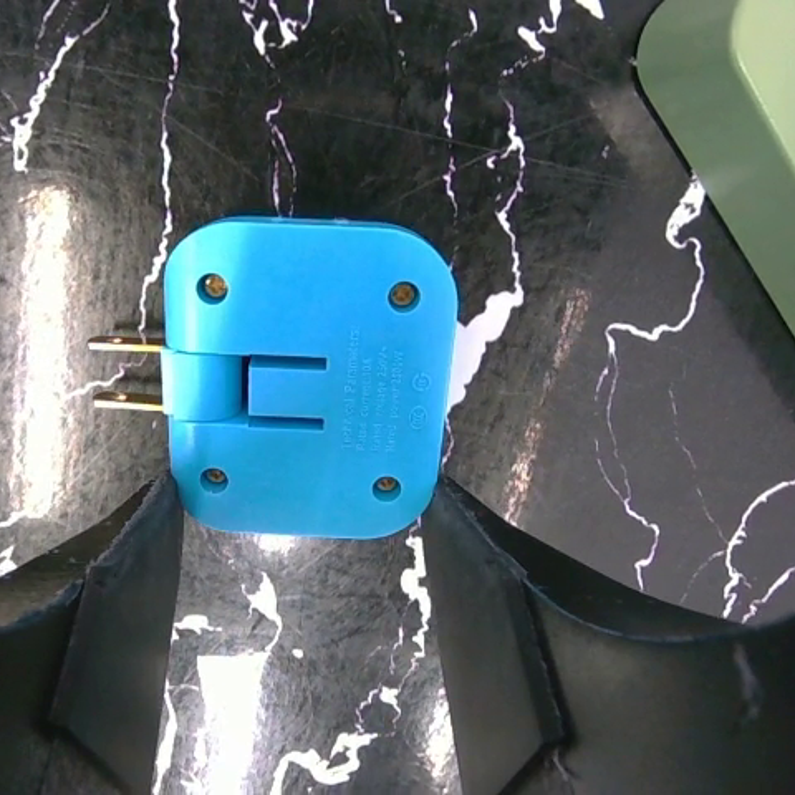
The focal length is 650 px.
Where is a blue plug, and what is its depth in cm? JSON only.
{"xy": [305, 390], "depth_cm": 12.5}
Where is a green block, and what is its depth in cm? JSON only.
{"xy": [752, 133], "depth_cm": 10.4}
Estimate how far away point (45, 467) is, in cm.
15.3
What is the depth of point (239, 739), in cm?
18.2
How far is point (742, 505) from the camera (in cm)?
15.4
